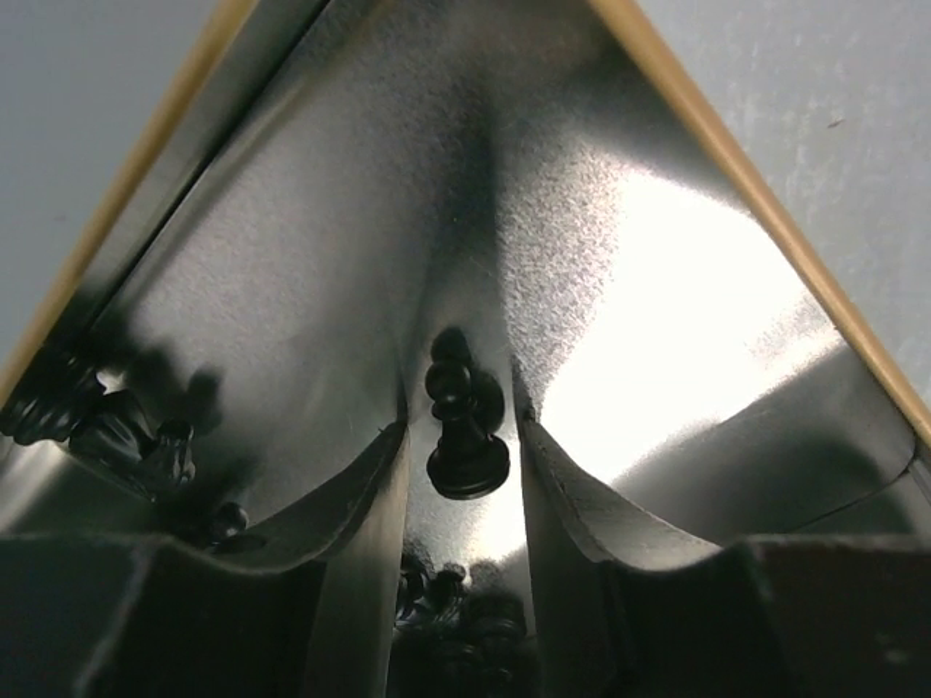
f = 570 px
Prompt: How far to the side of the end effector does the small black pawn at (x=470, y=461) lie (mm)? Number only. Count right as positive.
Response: 2

